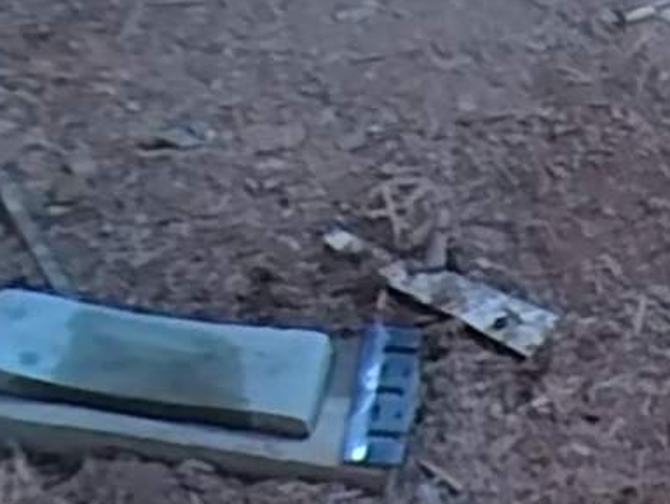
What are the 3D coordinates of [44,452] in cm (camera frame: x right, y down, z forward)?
(-14.2, 9.8, 62.2)

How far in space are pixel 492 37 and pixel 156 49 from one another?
0.775 feet

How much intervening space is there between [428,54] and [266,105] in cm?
11.4

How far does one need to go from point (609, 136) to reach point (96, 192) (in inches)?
12.19

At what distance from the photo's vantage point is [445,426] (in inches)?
24.41

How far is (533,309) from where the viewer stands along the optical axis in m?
0.659

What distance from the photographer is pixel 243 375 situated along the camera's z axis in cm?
60.3

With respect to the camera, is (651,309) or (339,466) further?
(651,309)

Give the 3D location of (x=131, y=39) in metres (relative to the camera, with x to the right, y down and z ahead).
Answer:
(-0.145, -0.152, 0.922)

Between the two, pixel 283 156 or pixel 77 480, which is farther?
pixel 283 156

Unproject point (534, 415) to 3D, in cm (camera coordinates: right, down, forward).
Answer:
(9.7, 8.0, 61.8)

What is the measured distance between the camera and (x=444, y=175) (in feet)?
2.479

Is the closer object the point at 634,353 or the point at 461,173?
the point at 634,353

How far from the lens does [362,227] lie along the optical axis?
72.9 cm

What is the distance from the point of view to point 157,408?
0.608 meters

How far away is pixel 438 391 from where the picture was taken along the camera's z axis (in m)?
0.637

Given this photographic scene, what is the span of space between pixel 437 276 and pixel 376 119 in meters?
0.159

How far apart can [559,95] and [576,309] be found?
7.43 inches

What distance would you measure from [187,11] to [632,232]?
394 mm

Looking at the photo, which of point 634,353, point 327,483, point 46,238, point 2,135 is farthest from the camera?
point 2,135

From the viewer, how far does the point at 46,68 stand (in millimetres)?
907

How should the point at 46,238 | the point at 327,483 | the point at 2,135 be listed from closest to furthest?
the point at 327,483
the point at 46,238
the point at 2,135

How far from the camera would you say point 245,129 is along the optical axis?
821mm
